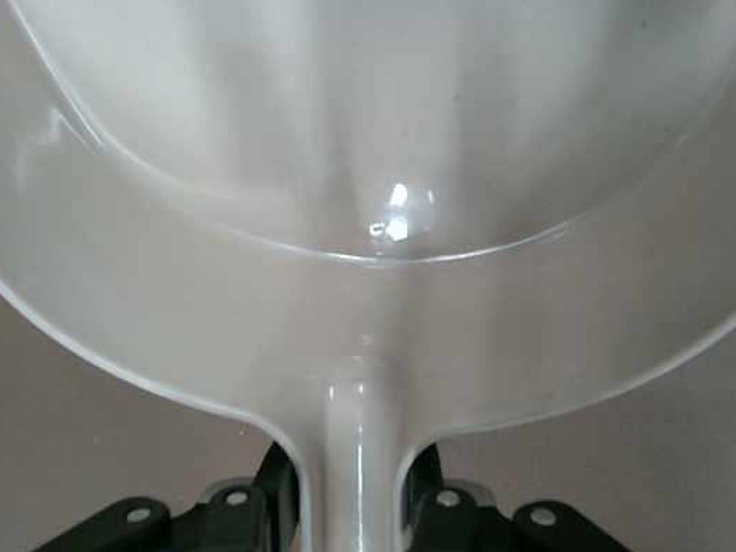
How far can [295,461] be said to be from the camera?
133 mm

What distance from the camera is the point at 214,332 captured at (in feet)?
0.489

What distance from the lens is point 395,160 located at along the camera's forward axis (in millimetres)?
163

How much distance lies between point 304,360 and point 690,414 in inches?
6.01

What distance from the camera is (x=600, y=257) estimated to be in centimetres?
15.4

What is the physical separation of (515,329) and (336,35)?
9.5 cm

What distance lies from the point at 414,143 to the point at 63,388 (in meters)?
0.183

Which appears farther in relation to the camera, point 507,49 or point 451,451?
point 451,451

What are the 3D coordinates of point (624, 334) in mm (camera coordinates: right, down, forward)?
(65, 15, 133)

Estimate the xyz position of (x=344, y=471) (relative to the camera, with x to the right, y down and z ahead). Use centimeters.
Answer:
(-0.6, 4.8, 13.4)

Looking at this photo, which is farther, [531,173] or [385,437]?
[531,173]

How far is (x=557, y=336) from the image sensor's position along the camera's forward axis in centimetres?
14.4

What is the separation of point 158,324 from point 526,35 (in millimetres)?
124

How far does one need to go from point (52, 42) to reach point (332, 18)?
0.251 feet

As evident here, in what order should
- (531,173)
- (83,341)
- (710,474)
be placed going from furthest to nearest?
(710,474) → (531,173) → (83,341)

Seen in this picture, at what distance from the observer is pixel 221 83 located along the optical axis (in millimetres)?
156

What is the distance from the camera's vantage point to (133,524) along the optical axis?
0.356ft

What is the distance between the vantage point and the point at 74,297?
0.442ft

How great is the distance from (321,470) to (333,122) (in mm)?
96

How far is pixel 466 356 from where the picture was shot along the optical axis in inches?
5.90

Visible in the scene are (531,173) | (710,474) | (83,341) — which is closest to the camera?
(83,341)

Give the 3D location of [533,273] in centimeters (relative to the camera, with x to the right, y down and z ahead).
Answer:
(5.0, -0.1, 16.2)
